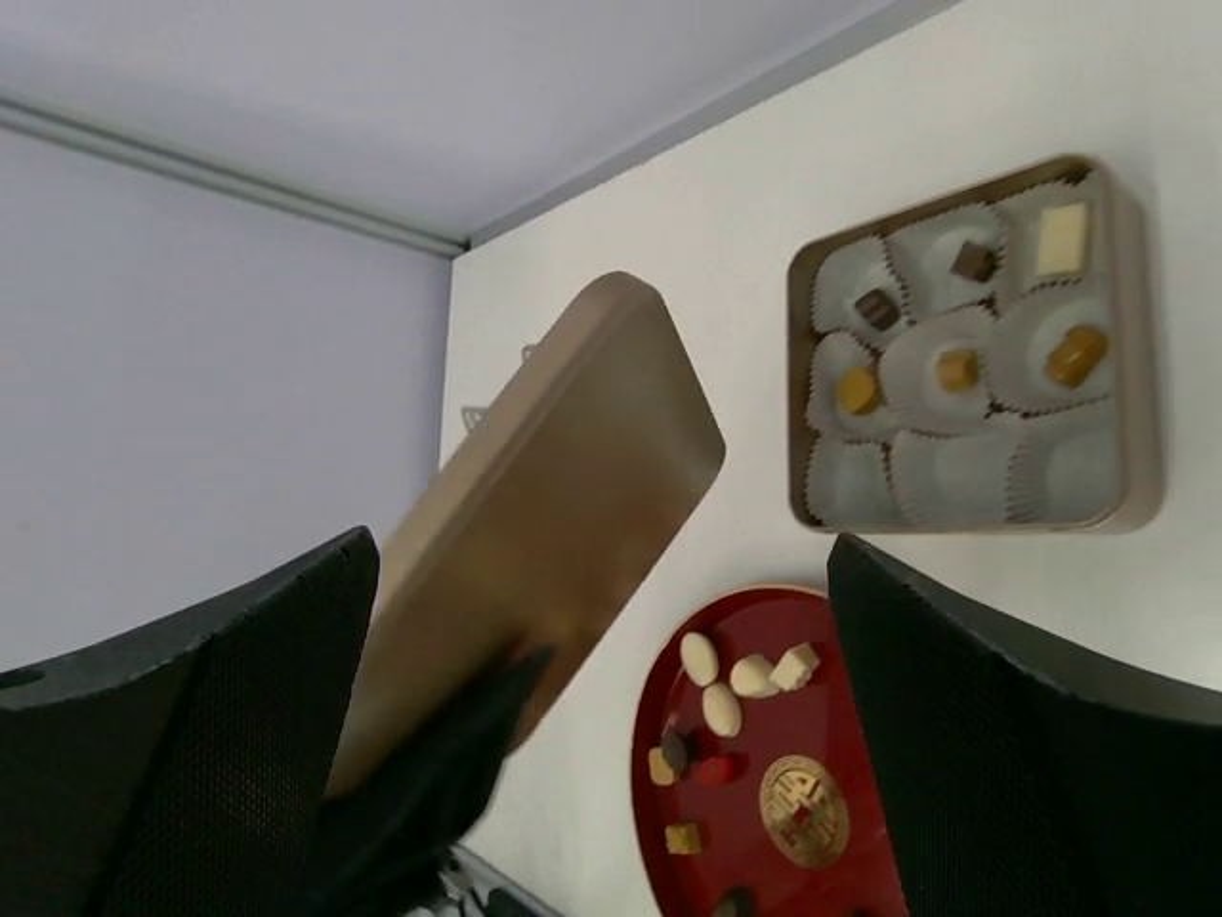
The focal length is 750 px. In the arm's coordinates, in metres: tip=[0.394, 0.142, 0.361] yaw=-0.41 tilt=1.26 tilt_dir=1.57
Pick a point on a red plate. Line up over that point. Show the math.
Red plate: at (812, 721)
Spot straight below the gripper: (1151, 581)
Gap right in the image ≈ -0.201 m
Gap up in the image ≈ -0.089 m
Image right, in the arm's axes = (cos(yaw), sin(yaw)) = (cos(-0.41), sin(-0.41)) = (0.917, -0.399)
Image up, in the arm's axes = (-sin(yaw), cos(yaw)) = (0.399, 0.917)
Move = gap right × image right + gap up × image up = -0.201 × (0.917, -0.399) + (-0.089) × (0.399, 0.917) = (-0.220, -0.001) m
New position = tip + move = (0.394, 0.142) + (-0.220, -0.001) = (0.174, 0.141) m
Distance to move = √((-0.220)² + (-0.001)²) = 0.220 m
Lined up before moving (within 0.02 m)? 0.220 ≥ 0.02, so no
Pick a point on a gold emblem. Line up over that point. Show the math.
Gold emblem: at (804, 810)
Spot straight below the gripper: (1151, 581)
Gap right in the image ≈ -0.212 m
Gap up in the image ≈ -0.148 m
Image right, in the arm's axes = (cos(yaw), sin(yaw)) = (cos(-0.41), sin(-0.41)) = (0.917, -0.399)
Image up, in the arm's axes = (-sin(yaw), cos(yaw)) = (0.399, 0.917)
Move = gap right × image right + gap up × image up = -0.212 × (0.917, -0.399) + (-0.148) × (0.399, 0.917) = (-0.253, -0.051) m
New position = tip + move = (0.394, 0.142) + (-0.253, -0.051) = (0.141, 0.091) m
Distance to move = √((-0.253)² + (-0.051)²) = 0.258 m
Lined up before moving (within 0.02 m)? 0.258 ≥ 0.02, so no
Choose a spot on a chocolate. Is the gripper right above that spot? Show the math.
Chocolate: at (978, 262)
Spot straight below the gripper: (1151, 581)
Gap right in the image ≈ -0.057 m
Gap up in the image ≈ 0.179 m
Image right, in the arm's axes = (cos(yaw), sin(yaw)) = (cos(-0.41), sin(-0.41)) = (0.917, -0.399)
Image up, in the arm's axes = (-sin(yaw), cos(yaw)) = (0.399, 0.917)
Move = gap right × image right + gap up × image up = -0.057 × (0.917, -0.399) + 0.179 × (0.399, 0.917) = (0.019, 0.187) m
New position = tip + move = (0.394, 0.142) + (0.019, 0.187) = (0.413, 0.329) m
Distance to move = √(0.019² + 0.187²) = 0.188 m
Lined up (within 0.02 m)? 0.188 ≥ 0.02, so no
